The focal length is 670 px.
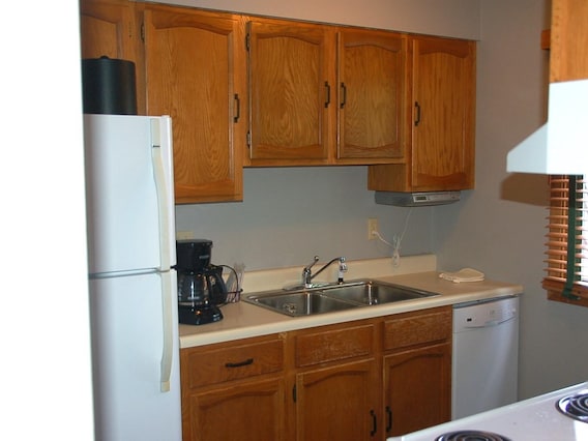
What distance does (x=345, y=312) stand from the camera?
2.90 m

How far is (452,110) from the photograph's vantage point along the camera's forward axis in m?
3.60

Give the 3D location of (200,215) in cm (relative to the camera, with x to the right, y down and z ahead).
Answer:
(-45, -2, 320)

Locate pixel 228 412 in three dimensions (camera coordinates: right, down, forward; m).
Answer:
(-0.26, 0.76, 2.64)

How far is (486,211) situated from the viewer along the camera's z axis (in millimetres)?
3684

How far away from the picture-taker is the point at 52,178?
2.49 feet

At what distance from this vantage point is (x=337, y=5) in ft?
10.3

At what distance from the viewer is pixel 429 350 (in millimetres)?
3197

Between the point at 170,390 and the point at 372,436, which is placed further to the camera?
the point at 372,436

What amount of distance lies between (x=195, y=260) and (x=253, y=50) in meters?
0.95

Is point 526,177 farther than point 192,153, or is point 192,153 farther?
point 526,177

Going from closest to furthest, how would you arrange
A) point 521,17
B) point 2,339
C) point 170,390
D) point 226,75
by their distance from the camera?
point 2,339
point 170,390
point 226,75
point 521,17

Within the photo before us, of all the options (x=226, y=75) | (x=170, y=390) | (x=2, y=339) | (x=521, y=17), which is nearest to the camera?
(x=2, y=339)

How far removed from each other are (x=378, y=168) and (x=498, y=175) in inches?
25.2

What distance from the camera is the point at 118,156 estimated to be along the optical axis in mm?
2246

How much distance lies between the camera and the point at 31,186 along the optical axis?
75 cm

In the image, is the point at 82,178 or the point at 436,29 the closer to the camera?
the point at 82,178

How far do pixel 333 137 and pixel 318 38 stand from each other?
18.1 inches

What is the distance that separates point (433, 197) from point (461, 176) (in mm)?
215

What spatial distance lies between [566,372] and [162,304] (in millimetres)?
2076

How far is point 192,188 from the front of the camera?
2.81m

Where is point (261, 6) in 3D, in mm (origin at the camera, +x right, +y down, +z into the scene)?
(-142, -934, 2932)

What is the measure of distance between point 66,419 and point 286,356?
2.00 meters
